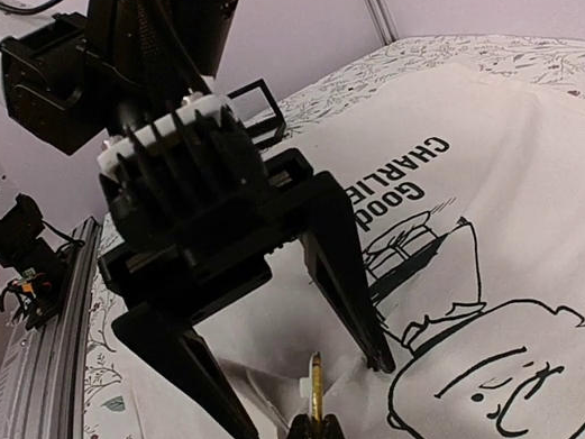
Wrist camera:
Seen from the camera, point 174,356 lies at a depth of 13.5 centimeters.
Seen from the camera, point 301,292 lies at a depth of 24.8 centimeters.
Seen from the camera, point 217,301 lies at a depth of 18.3 centimeters.
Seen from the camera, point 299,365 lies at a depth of 20.0 centimeters.
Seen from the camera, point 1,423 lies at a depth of 27.3 centimeters.
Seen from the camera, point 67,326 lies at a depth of 37.0 centimeters.
